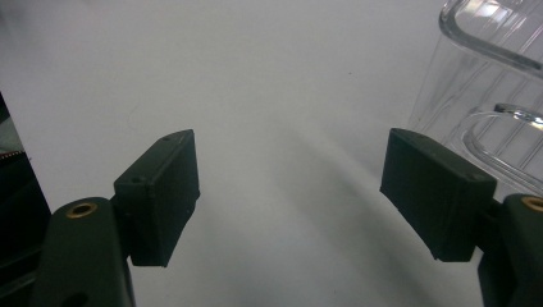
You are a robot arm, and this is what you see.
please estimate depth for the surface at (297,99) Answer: The surface at (297,99) sits about 6 inches away.
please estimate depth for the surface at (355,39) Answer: The surface at (355,39) sits about 6 inches away.
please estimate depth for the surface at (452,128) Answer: The surface at (452,128) sits about 5 inches away.
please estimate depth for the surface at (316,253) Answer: The surface at (316,253) sits about 5 inches away.
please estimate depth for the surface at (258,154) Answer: The surface at (258,154) sits about 6 inches away.
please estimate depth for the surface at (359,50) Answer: The surface at (359,50) sits about 6 inches away.
